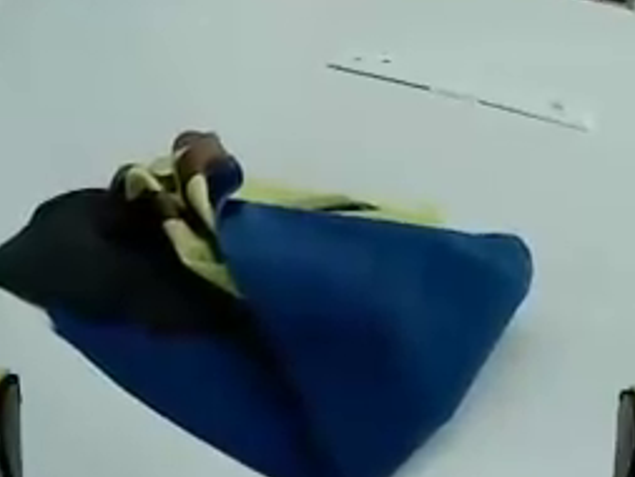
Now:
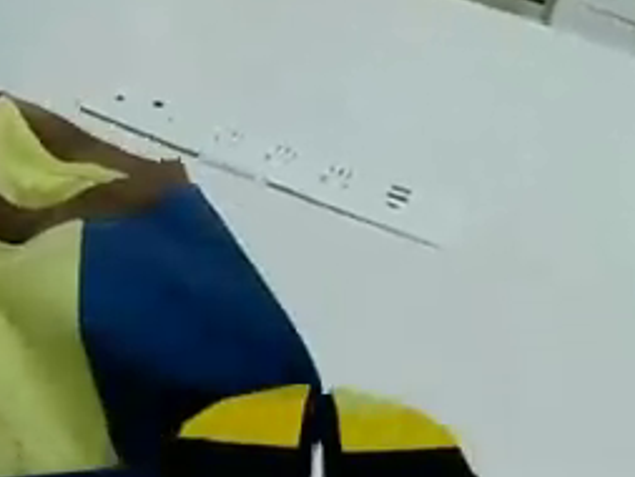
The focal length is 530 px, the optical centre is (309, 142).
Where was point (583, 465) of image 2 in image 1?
out of view
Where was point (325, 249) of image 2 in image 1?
[521, 130]
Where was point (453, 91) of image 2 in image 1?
[571, 53]
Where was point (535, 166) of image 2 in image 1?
[634, 94]
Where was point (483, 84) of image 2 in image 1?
[590, 49]
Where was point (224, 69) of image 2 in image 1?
[415, 43]
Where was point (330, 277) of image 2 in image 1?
[529, 142]
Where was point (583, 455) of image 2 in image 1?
out of view
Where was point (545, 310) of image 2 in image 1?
out of view
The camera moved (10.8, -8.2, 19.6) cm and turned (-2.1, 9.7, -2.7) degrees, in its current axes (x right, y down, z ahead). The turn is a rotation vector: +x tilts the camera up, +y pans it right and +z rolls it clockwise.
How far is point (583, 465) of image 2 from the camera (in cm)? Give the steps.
In image 1: out of view, so can't triangulate
Depth by eye: about 18.5 cm
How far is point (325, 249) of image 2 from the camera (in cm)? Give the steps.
In image 1: (521, 130)
Lens distortion: too large to triangulate
Depth by eye: about 29.6 cm
